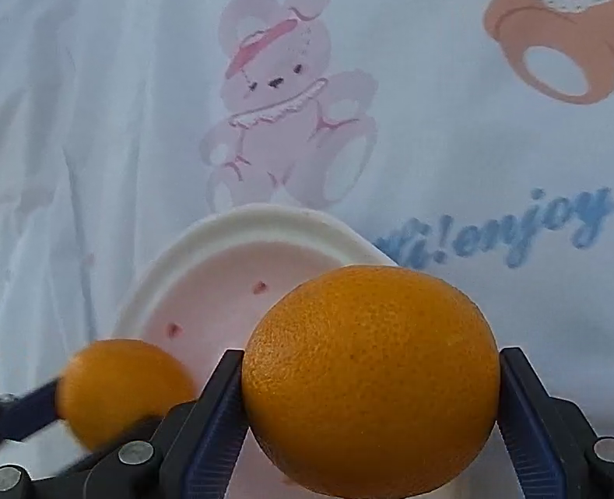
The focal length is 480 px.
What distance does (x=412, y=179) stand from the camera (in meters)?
0.184

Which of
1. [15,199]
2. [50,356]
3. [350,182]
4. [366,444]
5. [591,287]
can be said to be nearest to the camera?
[366,444]

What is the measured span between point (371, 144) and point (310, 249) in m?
0.053

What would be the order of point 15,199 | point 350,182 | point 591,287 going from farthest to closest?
1. point 15,199
2. point 350,182
3. point 591,287

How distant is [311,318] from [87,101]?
341mm

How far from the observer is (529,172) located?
15.4 centimetres

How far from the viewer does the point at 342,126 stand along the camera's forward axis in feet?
0.699

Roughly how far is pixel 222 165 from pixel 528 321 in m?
0.177

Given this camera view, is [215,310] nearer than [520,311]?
No

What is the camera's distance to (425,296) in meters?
0.097

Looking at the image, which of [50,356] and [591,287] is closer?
[591,287]

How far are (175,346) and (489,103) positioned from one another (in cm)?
18.9

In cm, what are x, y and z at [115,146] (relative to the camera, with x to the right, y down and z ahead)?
(-13.5, -7.0, 31.2)

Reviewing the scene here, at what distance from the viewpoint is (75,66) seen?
1.258ft

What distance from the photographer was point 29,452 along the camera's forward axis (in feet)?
0.890

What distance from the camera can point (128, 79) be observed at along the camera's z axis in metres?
0.324

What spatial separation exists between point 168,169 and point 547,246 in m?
0.214

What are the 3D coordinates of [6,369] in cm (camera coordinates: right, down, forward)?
(-24.1, 9.4, 31.9)

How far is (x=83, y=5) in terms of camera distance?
41.7cm

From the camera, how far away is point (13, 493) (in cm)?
6.3

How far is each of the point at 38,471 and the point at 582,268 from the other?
331mm

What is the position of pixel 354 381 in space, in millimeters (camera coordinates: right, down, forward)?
(8, 25, 87)

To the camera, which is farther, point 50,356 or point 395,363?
point 50,356
